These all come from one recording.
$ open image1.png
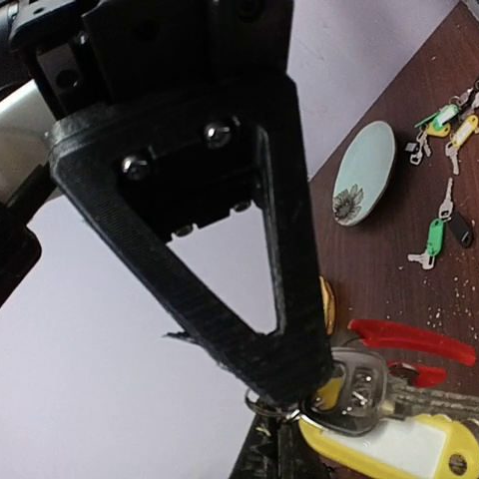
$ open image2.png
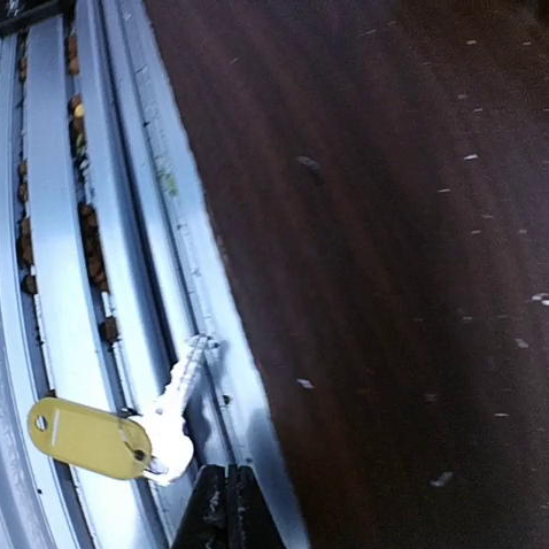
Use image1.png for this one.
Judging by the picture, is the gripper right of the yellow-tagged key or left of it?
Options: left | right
left
